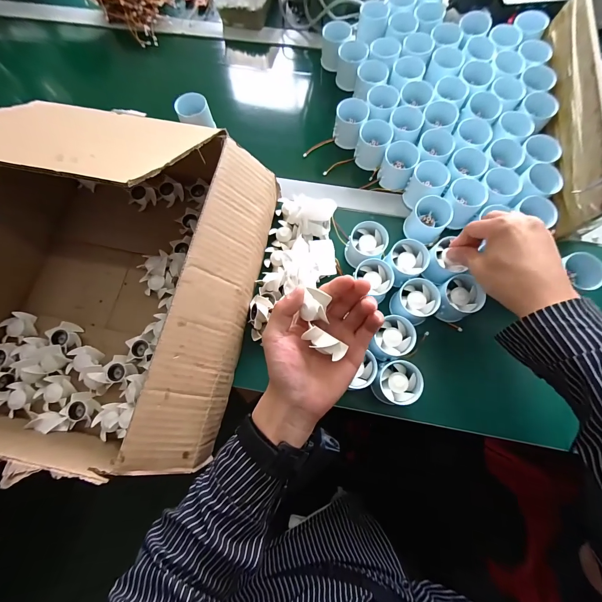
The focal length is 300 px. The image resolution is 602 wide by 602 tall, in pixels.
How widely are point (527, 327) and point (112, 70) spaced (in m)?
1.492

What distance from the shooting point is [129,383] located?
0.395m

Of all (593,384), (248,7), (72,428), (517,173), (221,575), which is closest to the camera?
(593,384)

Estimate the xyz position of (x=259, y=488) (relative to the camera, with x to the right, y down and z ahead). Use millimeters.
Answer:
(-41, 185, 298)

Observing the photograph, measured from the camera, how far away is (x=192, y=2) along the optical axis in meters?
0.645

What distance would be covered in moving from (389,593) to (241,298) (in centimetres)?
43.9

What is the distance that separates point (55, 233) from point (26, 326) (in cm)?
14.4

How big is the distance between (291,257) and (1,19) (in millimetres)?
1023

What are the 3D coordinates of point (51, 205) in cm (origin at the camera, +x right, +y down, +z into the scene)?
(-37.9, -14.5, 45.9)

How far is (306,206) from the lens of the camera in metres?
0.441

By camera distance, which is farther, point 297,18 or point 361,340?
point 297,18

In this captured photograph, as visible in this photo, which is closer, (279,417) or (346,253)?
(279,417)

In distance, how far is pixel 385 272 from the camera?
0.415 metres

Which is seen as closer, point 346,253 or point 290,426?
point 290,426

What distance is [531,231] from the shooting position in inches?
12.07

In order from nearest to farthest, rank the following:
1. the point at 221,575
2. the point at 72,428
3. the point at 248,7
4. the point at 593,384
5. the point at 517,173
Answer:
the point at 593,384
the point at 221,575
the point at 72,428
the point at 517,173
the point at 248,7

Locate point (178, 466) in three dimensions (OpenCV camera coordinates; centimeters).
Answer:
(-13.1, 17.7, 32.3)

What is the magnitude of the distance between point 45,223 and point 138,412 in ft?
1.176

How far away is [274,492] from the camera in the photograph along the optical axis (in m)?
0.309

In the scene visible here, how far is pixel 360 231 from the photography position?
1.407ft

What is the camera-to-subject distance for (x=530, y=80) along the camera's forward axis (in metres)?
0.494

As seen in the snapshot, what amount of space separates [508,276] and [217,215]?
323mm

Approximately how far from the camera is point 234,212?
1.245 ft
